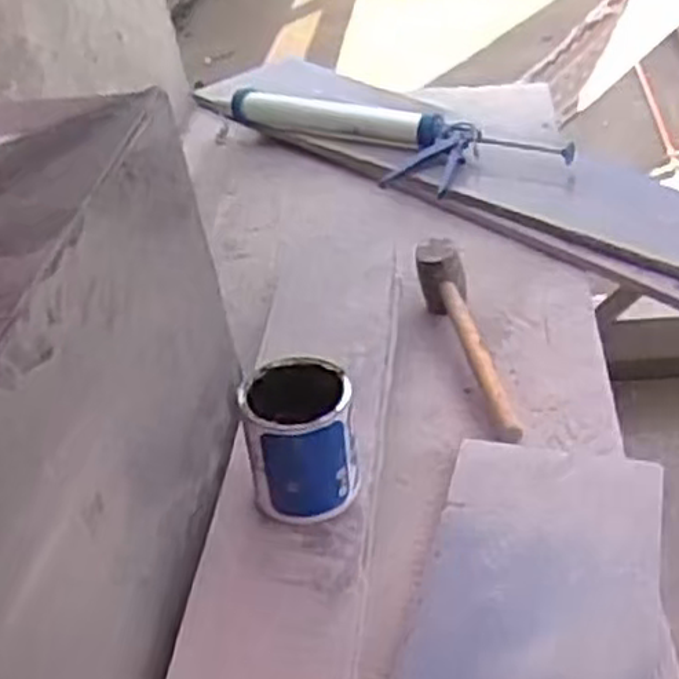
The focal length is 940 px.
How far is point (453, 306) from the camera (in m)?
1.12
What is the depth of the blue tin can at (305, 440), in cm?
87.2
